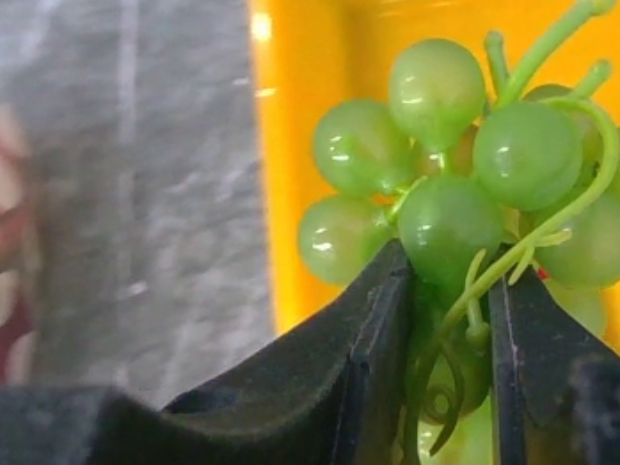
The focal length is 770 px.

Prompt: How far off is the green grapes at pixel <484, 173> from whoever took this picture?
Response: Roughly 12.5 centimeters from the viewpoint.

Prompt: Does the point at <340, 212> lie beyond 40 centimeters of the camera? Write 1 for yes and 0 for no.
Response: 0

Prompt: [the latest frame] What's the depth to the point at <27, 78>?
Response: About 46.9 centimeters from the camera.

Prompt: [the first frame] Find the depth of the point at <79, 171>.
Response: The depth is 45.4 centimeters.

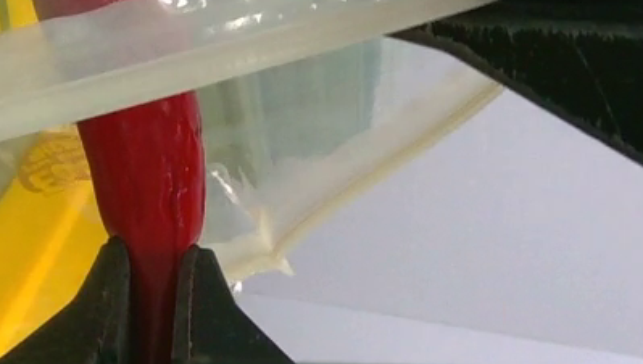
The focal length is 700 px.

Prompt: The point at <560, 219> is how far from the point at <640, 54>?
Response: ~76.7 centimeters

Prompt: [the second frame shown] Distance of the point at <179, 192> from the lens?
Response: Close to 12.3 centimeters.

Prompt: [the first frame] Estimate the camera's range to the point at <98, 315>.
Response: The camera is 44.8 centimeters from the point at <98, 315>.

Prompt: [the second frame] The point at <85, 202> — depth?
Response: 39.5 centimeters, roughly.

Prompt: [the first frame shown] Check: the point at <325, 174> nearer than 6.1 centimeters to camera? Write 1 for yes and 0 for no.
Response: 0

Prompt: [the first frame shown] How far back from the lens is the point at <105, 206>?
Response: About 44.6 centimeters.

